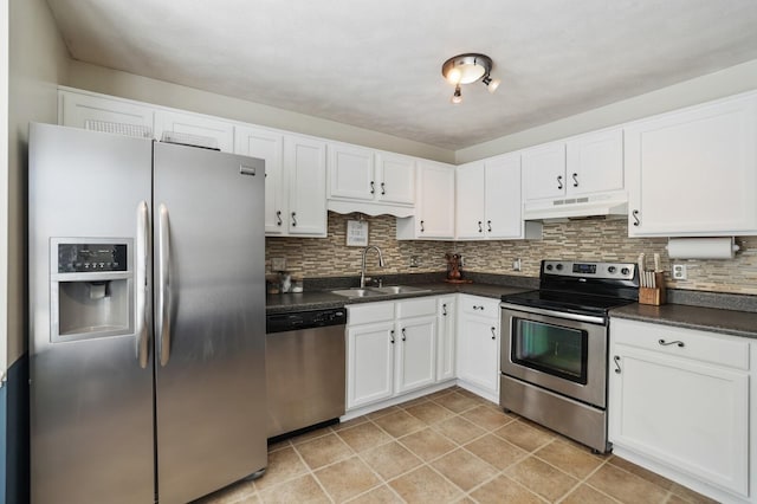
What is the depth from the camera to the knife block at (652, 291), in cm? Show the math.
Edges: (652, 271), (652, 306)
Actual span across the line of sight ~ 23.8 cm
Span in pixels = 306 - 271 = 35 px
Focal length ~ 350 px
Distance from the camera = focal length * actual span / span in pixels = 350 * 23.8 / 35 = 238.0 cm
